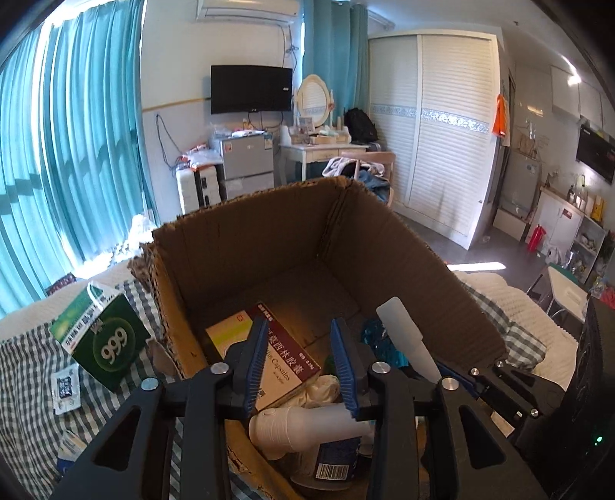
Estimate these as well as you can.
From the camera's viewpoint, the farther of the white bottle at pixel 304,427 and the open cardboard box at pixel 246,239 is the open cardboard box.
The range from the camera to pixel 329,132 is 1921mm.
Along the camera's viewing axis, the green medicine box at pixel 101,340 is 160mm out.
